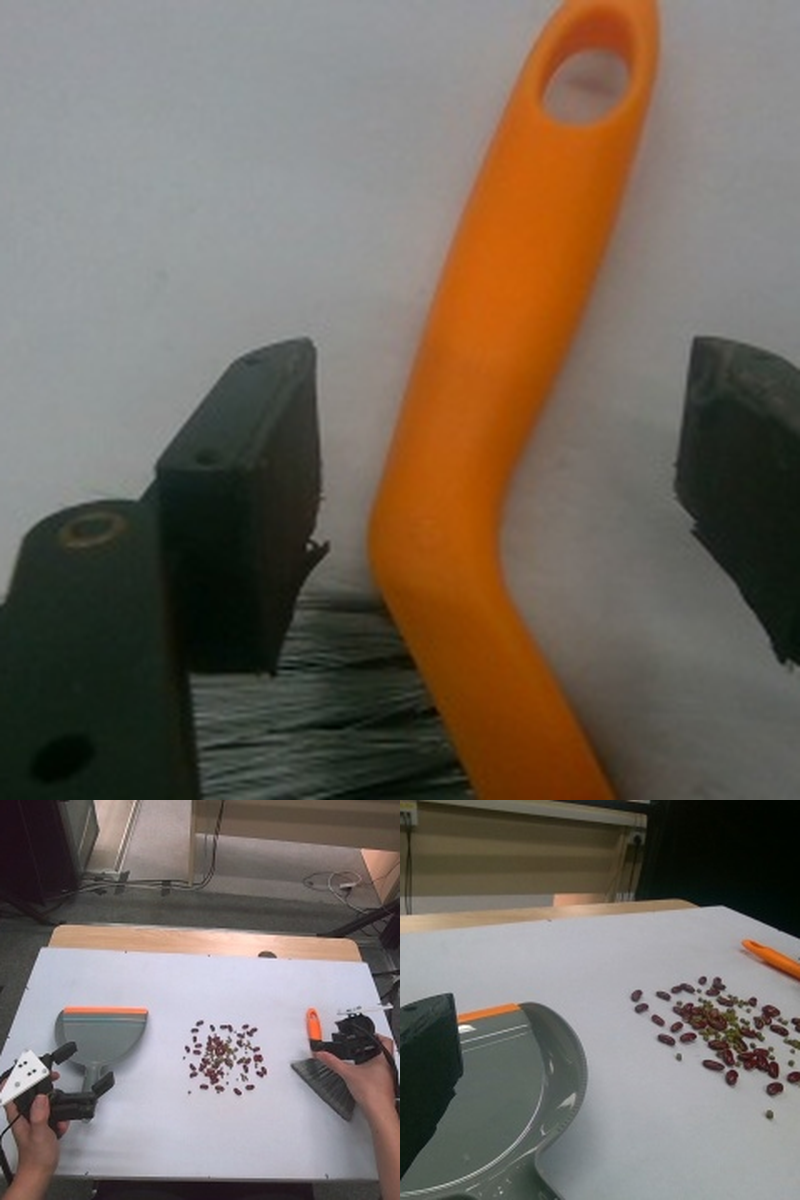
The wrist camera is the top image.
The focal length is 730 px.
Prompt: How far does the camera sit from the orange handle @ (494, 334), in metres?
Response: 0.112 metres

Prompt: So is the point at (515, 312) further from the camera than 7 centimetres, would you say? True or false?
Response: true

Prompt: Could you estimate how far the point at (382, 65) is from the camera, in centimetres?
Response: 14.6 centimetres

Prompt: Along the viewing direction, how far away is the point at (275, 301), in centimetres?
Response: 13.5 centimetres

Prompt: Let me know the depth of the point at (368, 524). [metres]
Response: 0.113 metres

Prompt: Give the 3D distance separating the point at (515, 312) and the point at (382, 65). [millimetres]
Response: 67 millimetres

